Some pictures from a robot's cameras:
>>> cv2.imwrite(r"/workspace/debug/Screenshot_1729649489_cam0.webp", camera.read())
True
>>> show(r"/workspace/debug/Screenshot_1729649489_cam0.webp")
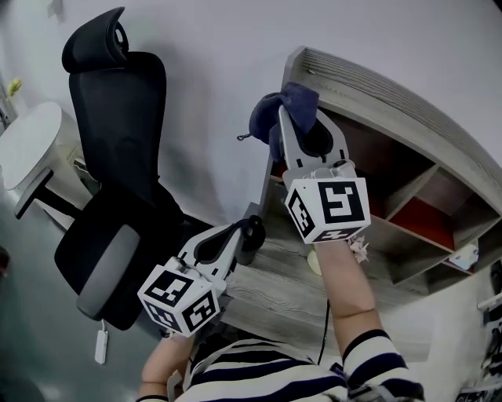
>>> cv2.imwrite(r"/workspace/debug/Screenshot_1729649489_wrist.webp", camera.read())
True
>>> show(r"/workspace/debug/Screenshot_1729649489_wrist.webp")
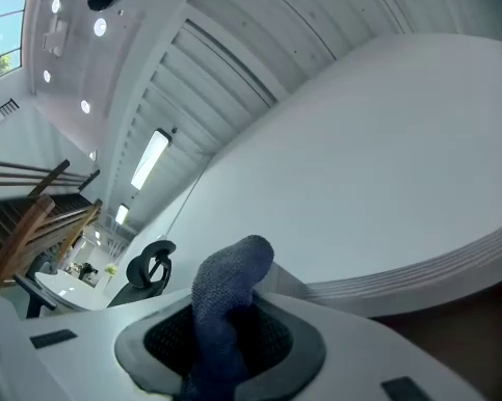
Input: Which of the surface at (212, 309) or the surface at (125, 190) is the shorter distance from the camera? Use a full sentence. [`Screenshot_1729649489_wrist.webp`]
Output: Looking at the surface at (212, 309) and the surface at (125, 190), the camera sits closer to the surface at (212, 309).
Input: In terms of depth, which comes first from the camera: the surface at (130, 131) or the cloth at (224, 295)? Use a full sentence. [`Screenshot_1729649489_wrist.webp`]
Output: Checking the surface at (130, 131) against the cloth at (224, 295), the one with less depth is the cloth at (224, 295).
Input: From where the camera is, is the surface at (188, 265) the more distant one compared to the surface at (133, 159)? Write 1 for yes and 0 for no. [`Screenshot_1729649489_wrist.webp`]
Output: 0
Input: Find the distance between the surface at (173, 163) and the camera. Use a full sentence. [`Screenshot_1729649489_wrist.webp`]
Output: The surface at (173, 163) is at a depth of 1.96 metres.
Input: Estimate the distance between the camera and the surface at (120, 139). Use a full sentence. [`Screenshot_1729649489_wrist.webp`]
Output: The distance between the lens and the surface at (120, 139) is 1.65 metres.
